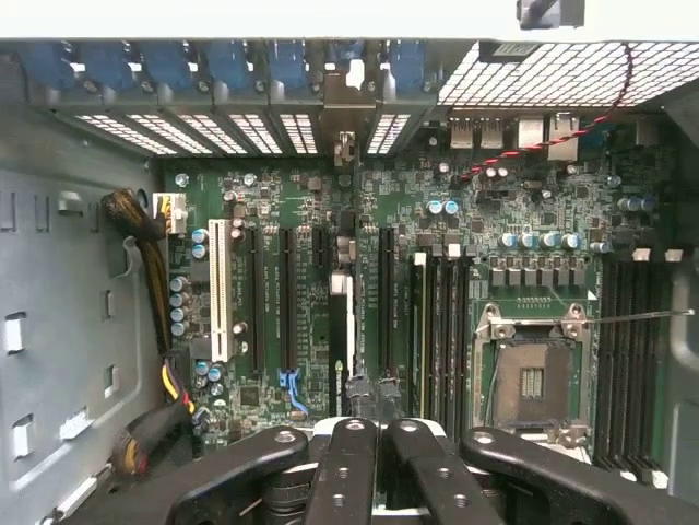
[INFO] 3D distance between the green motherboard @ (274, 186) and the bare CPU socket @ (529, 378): 20.3 centimeters
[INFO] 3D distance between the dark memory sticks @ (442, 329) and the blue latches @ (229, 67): 19.4 centimeters
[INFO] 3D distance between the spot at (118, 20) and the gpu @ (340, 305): 13.3 centimeters
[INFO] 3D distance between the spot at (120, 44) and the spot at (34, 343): 11.2 centimeters
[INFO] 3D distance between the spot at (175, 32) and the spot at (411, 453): 12.2 centimeters
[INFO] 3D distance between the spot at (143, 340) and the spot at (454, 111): 21.9 centimeters
